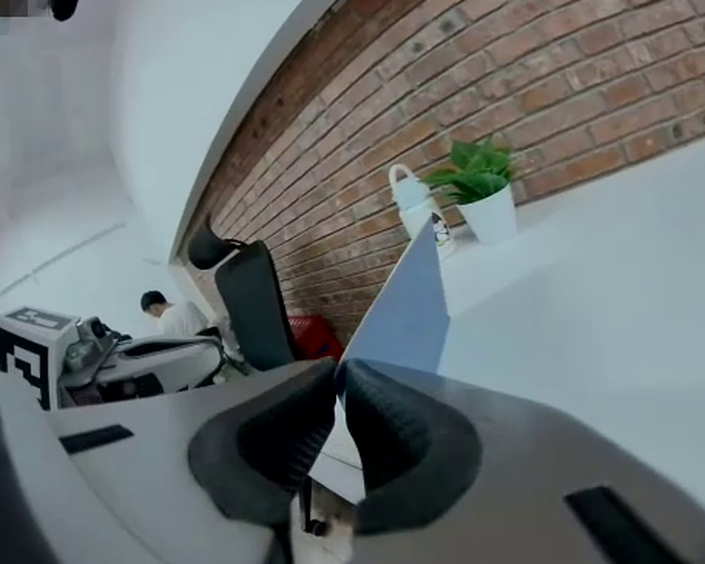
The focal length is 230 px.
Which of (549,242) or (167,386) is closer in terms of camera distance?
(167,386)

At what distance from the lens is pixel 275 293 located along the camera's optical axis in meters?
0.788

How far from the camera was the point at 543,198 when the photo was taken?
0.450 meters

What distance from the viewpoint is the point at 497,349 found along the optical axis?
258 mm

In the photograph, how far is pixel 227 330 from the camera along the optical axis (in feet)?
8.079

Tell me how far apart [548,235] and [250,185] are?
1.103 meters

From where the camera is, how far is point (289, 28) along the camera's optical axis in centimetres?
37.5

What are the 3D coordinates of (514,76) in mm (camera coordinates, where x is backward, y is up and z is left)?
(-329, 426, -364)

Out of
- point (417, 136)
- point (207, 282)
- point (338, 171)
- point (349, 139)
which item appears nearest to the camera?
point (417, 136)

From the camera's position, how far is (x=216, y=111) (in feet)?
2.043

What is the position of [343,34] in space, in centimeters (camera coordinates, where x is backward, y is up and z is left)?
(-42.1, 66.5, 1.6)

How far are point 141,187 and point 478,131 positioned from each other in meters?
2.646

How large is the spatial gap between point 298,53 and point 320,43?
89 mm

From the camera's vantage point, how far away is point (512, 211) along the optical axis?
382 millimetres

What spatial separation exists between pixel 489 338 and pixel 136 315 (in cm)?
327.9

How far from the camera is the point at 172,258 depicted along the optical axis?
2.223 m

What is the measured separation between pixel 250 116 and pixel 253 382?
1016 millimetres

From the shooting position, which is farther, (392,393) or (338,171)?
(338,171)

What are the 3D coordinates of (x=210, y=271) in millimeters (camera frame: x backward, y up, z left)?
(-1939, 60, 1302)

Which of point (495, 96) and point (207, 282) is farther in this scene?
point (207, 282)

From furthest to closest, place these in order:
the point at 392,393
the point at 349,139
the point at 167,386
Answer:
the point at 349,139 → the point at 167,386 → the point at 392,393

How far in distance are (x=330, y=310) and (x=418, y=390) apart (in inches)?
43.69

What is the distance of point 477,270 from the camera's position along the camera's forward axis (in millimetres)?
398
